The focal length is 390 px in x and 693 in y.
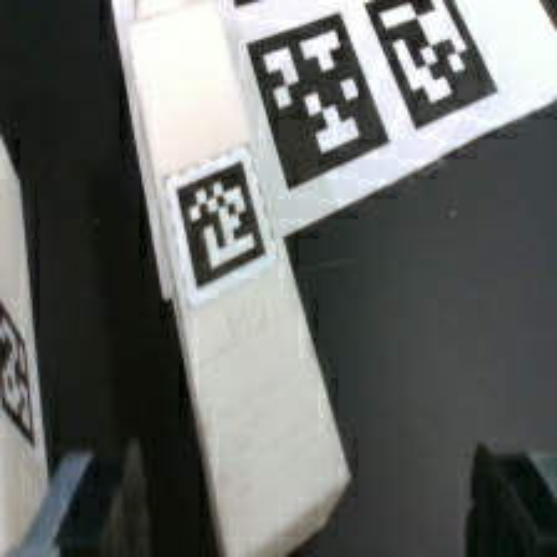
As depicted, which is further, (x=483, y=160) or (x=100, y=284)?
(x=483, y=160)

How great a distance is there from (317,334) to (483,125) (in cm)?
10.1

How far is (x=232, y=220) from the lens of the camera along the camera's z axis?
0.360 feet

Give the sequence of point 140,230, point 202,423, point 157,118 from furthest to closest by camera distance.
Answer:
point 140,230 → point 157,118 → point 202,423

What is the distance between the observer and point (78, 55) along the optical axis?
16.1cm

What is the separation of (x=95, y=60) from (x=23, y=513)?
10.8 cm

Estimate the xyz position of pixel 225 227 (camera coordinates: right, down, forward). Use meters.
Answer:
(-0.016, -0.007, 0.109)

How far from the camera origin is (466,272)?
5.95 inches

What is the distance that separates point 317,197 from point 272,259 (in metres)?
0.051

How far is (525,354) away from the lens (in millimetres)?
143

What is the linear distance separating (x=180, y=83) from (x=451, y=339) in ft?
0.345

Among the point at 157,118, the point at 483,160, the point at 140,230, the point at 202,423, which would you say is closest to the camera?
the point at 202,423

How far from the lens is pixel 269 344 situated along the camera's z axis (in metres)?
0.099

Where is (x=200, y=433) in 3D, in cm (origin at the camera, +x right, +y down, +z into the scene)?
(-2.0, 2.1, 9.4)

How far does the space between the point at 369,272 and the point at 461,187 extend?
0.050m

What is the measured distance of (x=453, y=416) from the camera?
0.435 feet

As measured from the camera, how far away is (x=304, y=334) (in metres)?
0.101

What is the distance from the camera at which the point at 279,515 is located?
8.7 cm

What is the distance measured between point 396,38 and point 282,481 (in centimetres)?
14.3

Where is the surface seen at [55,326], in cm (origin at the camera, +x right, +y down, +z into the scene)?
(-7.2, 0.9, 12.6)

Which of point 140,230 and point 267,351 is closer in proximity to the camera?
point 267,351

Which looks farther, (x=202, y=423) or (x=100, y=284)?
(x=100, y=284)

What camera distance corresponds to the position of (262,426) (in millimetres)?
93
